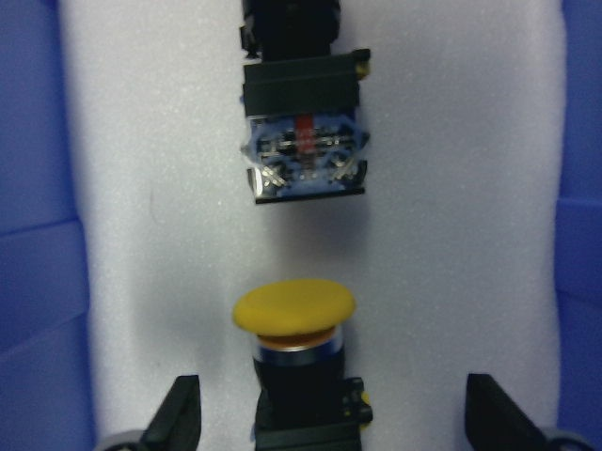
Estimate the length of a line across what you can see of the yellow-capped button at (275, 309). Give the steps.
Real size ≈ 3.9 cm
Opposite edges: (232, 315), (354, 300)
Size in pixels = √((354 − 232)² + (315 − 300)²) = 123 px
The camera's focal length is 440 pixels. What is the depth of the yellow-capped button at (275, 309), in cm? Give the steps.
Distance from the camera = focal length × real size ÷ size in pixels = 440 × 3.9 ÷ 123 = 14.0 cm
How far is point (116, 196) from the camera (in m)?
0.15
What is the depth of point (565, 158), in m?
0.15
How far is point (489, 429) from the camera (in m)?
0.13
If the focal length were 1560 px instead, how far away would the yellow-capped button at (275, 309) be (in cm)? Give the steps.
Distance from the camera = focal length × real size ÷ size in pixels = 1560 × 3.9 ÷ 123 = 49.5 cm
